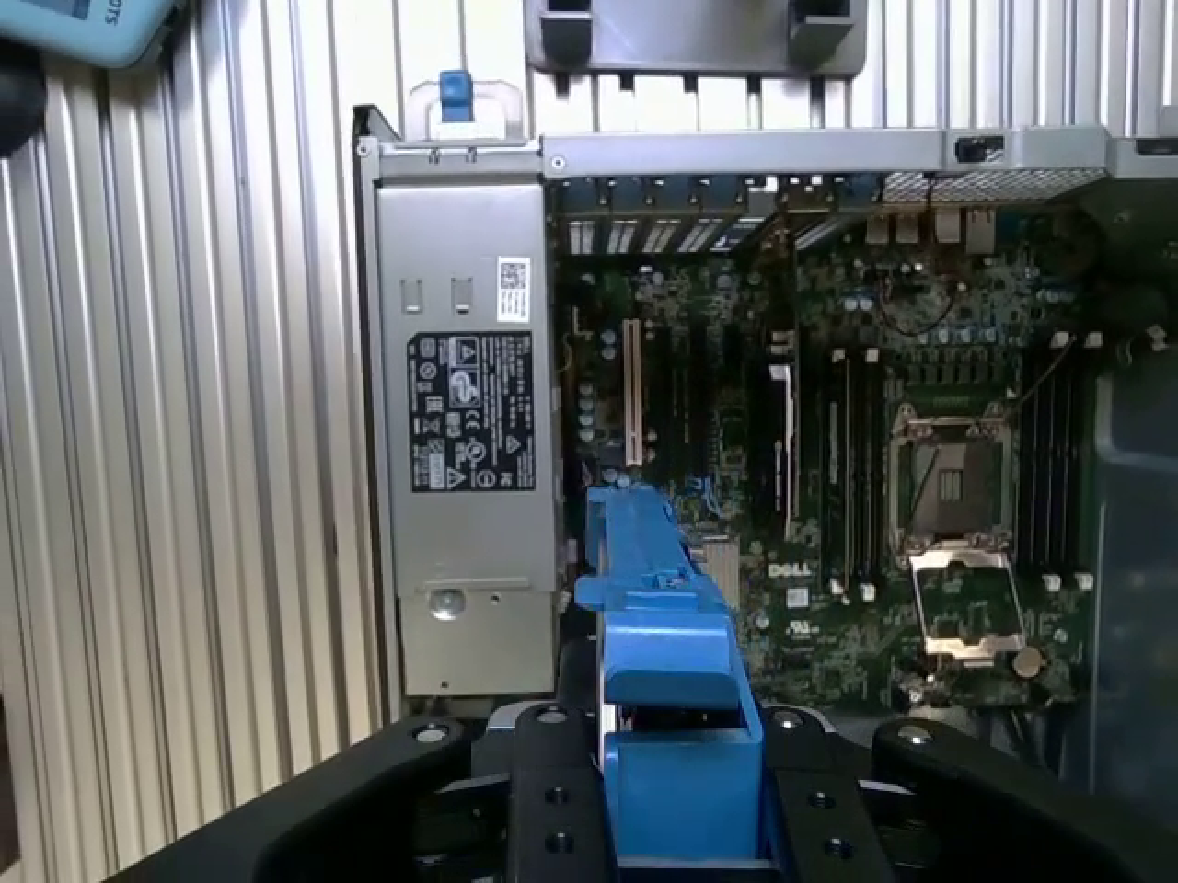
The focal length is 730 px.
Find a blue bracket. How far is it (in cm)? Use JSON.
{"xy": [685, 801], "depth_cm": 10.7}
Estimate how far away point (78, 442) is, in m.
0.47
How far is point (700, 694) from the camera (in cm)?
11.3
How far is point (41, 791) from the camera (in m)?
0.48
